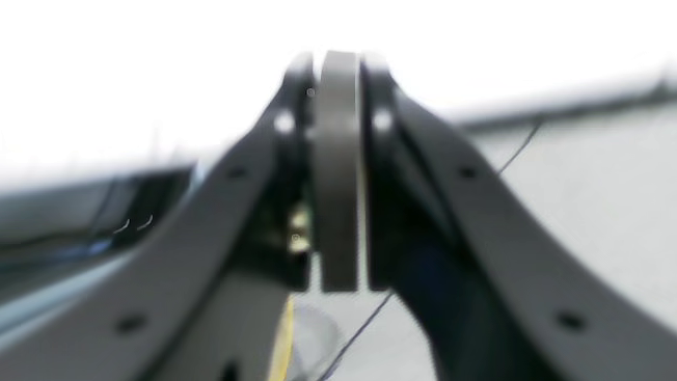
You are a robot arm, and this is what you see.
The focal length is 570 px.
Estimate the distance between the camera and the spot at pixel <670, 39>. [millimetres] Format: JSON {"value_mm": 174}
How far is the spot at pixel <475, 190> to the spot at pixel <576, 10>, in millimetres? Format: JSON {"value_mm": 123}
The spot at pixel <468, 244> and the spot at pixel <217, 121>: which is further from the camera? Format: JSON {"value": "spot at pixel <217, 121>"}
